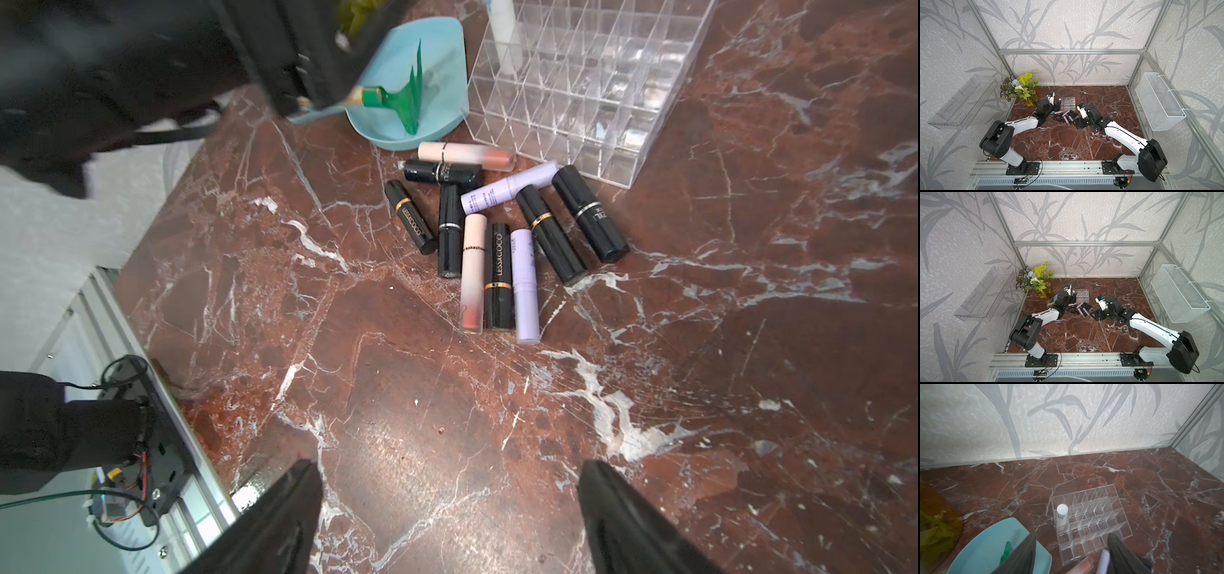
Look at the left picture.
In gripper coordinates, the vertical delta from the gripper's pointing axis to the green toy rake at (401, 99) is 10.3 centimetres up.
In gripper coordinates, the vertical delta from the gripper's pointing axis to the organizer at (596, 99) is 9.9 centimetres up.
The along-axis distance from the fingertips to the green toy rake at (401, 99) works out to 32.4 centimetres.
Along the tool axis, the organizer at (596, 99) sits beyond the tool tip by 22.4 centimetres.
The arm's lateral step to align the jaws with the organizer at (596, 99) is 11.3 centimetres right.
